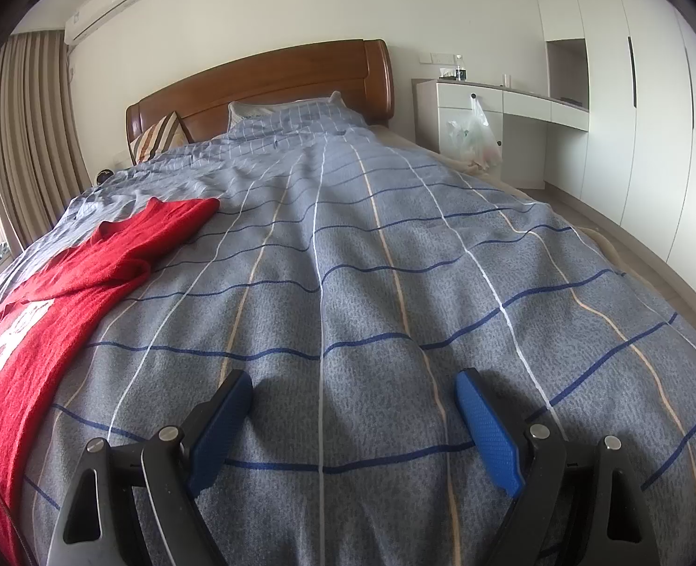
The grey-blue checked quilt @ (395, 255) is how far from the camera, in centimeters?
About 16.9 cm
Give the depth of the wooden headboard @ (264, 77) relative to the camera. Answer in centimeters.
About 132.7 cm
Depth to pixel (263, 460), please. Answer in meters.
About 0.079 m
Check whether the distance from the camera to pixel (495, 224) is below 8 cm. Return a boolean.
False
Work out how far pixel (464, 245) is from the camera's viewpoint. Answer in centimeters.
About 16.6 cm
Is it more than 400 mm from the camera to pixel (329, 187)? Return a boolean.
False
